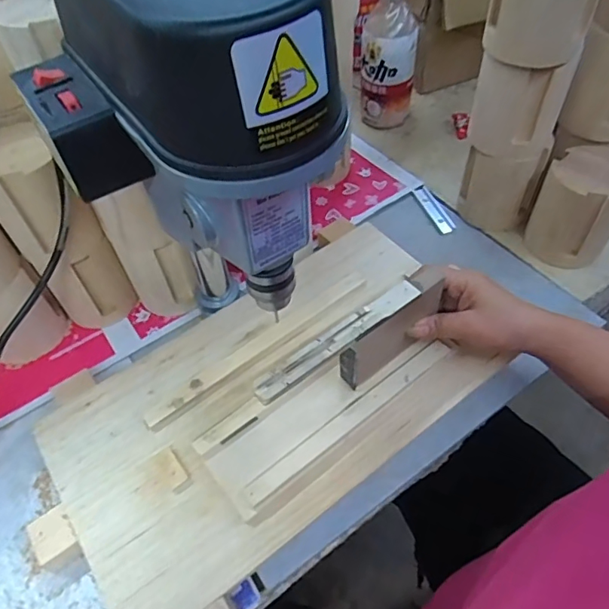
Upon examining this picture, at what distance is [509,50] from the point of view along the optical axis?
42.4cm

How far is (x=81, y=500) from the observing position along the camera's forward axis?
397mm

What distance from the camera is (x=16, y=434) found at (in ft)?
1.513

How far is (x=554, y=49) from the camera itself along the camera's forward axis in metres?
0.413

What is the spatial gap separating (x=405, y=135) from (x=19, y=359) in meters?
0.557

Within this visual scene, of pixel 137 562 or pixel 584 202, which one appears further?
pixel 584 202

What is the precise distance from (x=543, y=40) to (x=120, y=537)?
0.506m

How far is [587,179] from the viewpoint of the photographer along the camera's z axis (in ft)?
1.600

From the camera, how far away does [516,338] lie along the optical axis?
41.0 centimetres

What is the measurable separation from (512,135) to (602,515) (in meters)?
0.363

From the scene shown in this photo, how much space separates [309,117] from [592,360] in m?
0.313

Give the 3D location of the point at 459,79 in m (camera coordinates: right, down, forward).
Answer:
(0.227, -0.330, 0.742)

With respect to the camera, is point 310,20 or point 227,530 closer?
point 310,20

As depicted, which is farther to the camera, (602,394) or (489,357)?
(489,357)

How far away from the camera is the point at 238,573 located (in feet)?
1.180

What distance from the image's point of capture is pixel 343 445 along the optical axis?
0.400 meters

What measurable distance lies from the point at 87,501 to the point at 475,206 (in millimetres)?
492

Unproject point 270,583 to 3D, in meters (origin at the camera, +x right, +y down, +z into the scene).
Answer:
(-0.026, 0.213, 0.387)

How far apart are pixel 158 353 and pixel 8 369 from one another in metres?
0.170

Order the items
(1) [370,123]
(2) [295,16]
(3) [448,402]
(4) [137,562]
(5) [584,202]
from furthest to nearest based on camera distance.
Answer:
(1) [370,123], (5) [584,202], (3) [448,402], (4) [137,562], (2) [295,16]

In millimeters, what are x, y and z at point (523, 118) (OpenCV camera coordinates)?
(204, -174, 475)

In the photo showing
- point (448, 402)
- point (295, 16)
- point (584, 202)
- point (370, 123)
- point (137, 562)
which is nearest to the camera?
point (295, 16)

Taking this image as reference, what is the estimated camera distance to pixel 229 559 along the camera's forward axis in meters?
0.364
